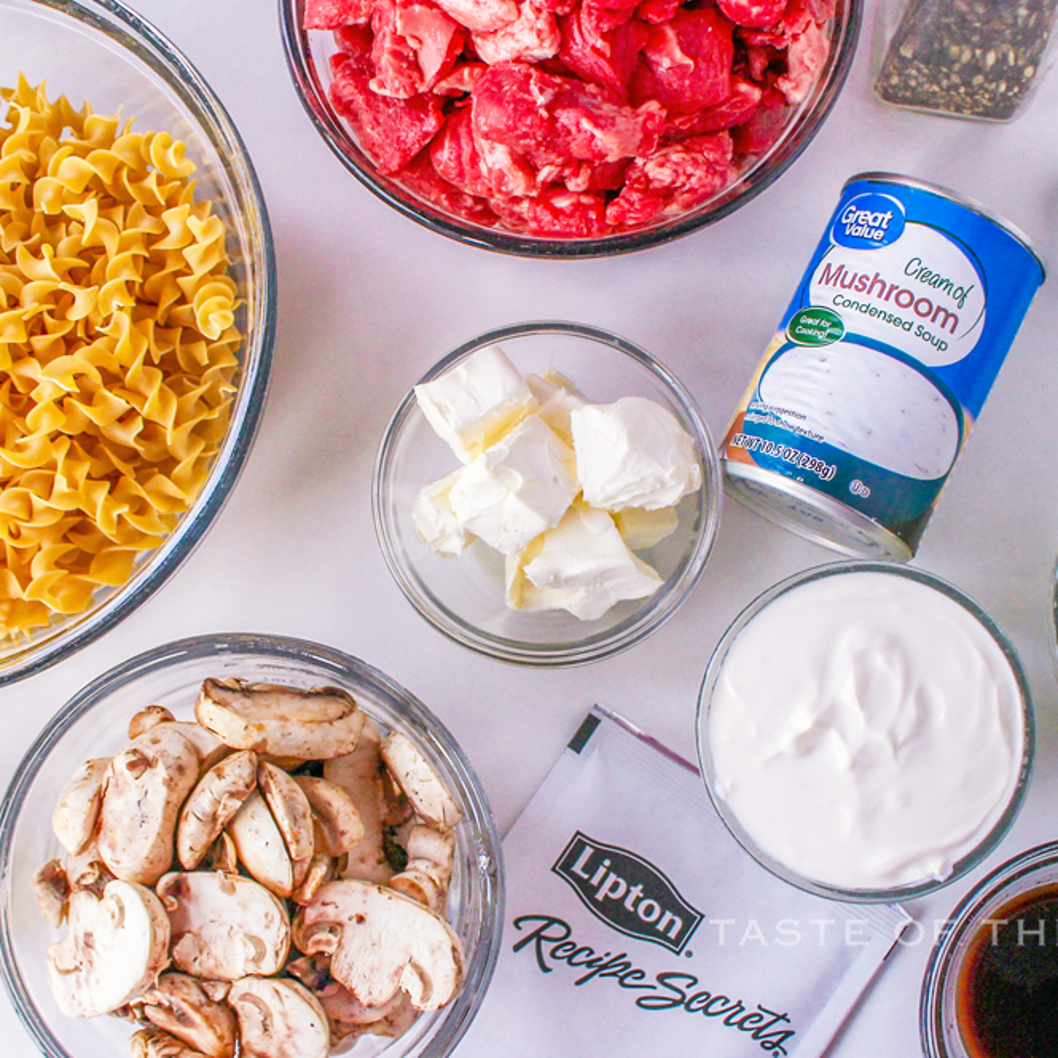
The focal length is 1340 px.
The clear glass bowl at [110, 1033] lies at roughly 408 millimetres from the camera.
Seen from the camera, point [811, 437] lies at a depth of 372 millimetres.
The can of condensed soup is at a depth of 370 millimetres.
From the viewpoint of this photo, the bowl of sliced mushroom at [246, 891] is 369 millimetres away.
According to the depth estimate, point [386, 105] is 387 millimetres from the camera.
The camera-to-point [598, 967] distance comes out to 422 millimetres.
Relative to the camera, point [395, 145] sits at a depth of 388 millimetres.
